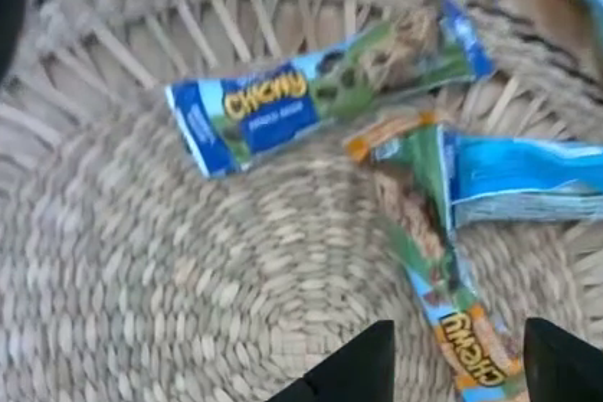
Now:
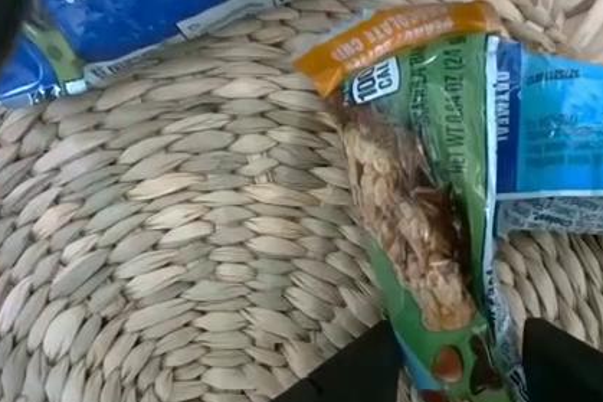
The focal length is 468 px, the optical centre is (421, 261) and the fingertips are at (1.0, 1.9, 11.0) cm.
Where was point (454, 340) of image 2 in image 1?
[437, 263]
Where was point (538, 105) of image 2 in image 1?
[468, 158]
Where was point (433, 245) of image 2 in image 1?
[422, 219]
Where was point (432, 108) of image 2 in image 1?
[415, 158]
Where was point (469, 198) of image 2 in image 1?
[439, 199]
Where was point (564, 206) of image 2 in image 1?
[486, 203]
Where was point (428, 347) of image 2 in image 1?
[424, 268]
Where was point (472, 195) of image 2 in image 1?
[440, 198]
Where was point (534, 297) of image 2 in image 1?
[481, 261]
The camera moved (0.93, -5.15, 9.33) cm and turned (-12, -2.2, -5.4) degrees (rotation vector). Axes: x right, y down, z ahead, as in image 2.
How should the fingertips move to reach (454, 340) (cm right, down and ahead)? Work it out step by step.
In image 1: (437, 263)
Lens distortion: small
With the camera's turn undone = (437, 263) rotated by (12, 2.2, 5.4) degrees = (460, 166)
Disparity in y = 166 − 340 = -174 px
Pixels from centre = 166 − 261 = -95 px
Depth = (focal length × move down − pixels from centre × move ahead) / disparity = (468 × (-5.15) − (-95) × 9.33) / (-174) = (-2410.2 − (-886.35)) / (-174) = -1523.85 / (-174) = 8.8 cm
Right of the camera = (x − centre x) × depth / focal length = (454 − 421) × 8.8 / 468 = 0.6 cm
Down from the camera = (y − centre y) × depth / focal length = (340 − 261) × 8.8 / 468 = 1.5 cm
From the fingertips = (right, down, depth) − fingertips = (0.6, 1.5, 8.8) − (1.0, 1.9, 11.0) = (-0.4, -0.4, -2.2) cm
Would closing now pinch that exact spot? maybe
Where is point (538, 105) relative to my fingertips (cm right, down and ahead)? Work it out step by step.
In image 1: (468, 158)
Lens distortion: small
With the camera's turn undone = (468, 158) rotated by (12, 2.2, 5.4) degrees = (505, 54)
Disparity in y = 54 − 105 = -51 px
Pixels from centre = 54 − 261 = -207 px
Depth = (focal length × move down − pixels from centre × move ahead) / disparity = (468 × (-5.15) − (-207) × 9.33) / (-51) = (-2410.2 − (-1931.31)) / (-51) = -478.89 / (-51) = 9.4 cm
Right of the camera = (x − centre x) × depth / focal length = (538 − 421) × 9.4 / 468 = 2.4 cm
Down from the camera = (y − centre y) × depth / focal length = (105 − 261) × 9.4 / 468 = -3.1 cm
From the fingertips = (right, down, depth) − fingertips = (2.4, -3.1, 9.4) − (1.0, 1.9, 11.0) = (1.4, -5.0, -1.6) cm
Would closing now pinch that exact spot? no
